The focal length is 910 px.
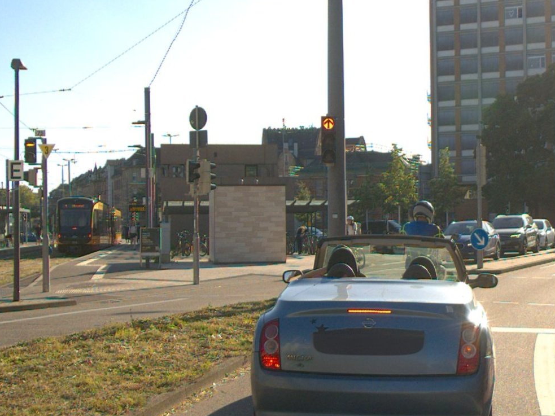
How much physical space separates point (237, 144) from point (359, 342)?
220 ft

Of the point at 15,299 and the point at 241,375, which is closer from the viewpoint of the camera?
the point at 241,375

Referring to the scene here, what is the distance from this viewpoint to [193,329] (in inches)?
454

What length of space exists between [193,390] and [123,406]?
1065mm

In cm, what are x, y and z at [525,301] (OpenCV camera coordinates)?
(479, 171, 1726)

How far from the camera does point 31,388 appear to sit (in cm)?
786

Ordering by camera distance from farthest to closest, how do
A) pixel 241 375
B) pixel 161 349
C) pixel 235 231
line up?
pixel 235 231 → pixel 161 349 → pixel 241 375

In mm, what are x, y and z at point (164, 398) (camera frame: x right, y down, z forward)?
(-907, 1460, 7451)

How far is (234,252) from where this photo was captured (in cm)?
3470

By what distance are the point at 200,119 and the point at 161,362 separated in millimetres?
16286

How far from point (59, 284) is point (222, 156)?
47.5 meters

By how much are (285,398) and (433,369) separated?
956mm

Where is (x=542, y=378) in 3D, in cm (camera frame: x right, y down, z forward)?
(263, 162, 887)

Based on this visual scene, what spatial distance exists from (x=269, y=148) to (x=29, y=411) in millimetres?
66495

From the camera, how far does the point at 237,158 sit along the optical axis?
72794 millimetres

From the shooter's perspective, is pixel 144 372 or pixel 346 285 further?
pixel 144 372

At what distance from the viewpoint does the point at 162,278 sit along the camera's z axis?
86.8 ft

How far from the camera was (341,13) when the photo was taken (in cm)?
1651

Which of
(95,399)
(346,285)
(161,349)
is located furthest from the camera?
(161,349)

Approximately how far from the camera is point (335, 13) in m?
16.5

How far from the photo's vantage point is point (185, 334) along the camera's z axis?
1113 centimetres

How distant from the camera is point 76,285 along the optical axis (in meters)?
24.4

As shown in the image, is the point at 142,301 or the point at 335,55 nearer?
the point at 335,55
